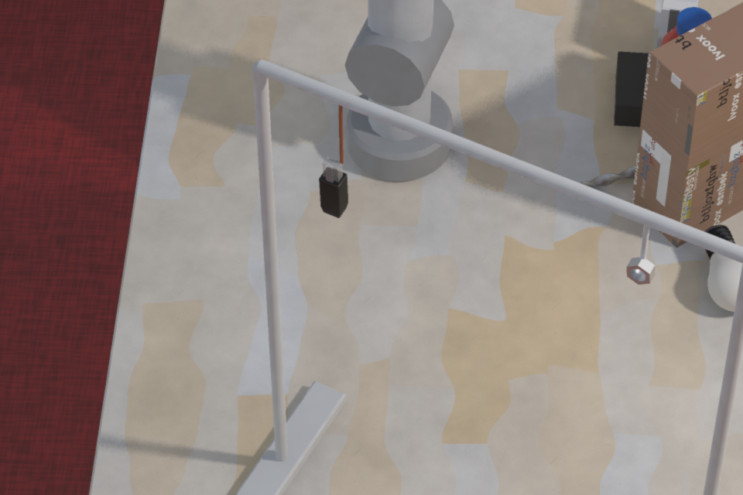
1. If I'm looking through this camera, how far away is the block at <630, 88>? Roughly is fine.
Roughly 7 feet.
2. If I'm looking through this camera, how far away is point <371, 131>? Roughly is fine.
Roughly 7 feet.
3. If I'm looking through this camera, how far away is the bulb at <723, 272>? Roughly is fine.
Roughly 7 feet.
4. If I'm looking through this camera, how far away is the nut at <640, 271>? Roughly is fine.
Roughly 5 feet.
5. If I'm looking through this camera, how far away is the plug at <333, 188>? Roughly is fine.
Roughly 6 feet.
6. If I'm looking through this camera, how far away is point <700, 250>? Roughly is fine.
Roughly 7 feet.
